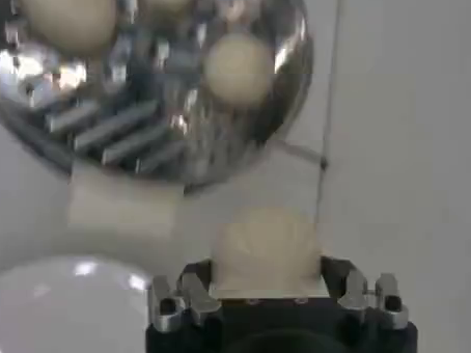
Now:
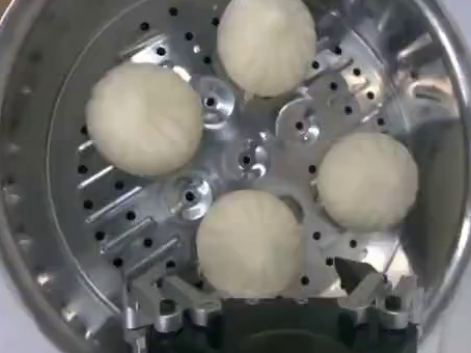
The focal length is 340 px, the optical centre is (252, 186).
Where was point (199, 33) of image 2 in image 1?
out of view
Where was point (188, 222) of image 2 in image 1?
[107, 94]
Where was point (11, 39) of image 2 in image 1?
out of view
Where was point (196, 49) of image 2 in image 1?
out of view
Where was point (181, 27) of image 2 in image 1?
out of view
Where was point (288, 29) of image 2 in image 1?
out of view
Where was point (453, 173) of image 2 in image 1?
[291, 63]
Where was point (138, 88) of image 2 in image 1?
out of view
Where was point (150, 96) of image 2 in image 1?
out of view
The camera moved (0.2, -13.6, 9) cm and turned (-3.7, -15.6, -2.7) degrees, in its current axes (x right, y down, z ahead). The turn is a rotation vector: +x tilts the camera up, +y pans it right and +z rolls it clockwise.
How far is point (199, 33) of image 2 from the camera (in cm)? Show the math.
Same point in image 1: out of view, so can't triangulate
Depth by eye ≈ 26.0 cm
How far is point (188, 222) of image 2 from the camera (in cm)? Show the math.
Same point in image 1: (107, 94)
Lens distortion: small
Corrected for the turn = (107, 94) rotated by (3.7, 15.6, 2.7) degrees = (210, 73)
Disparity in y = 73 − 222 = -149 px
Pixels from centre = 73 − 186 = -113 px
Depth = (focal length × move down − pixels from centre × move ahead) / disparity = (340 × (-13.6) − (-113) × 9) / (-149) = (-4624 − (-1017)) / (-149) = -3607 / (-149) = 24.2 cm
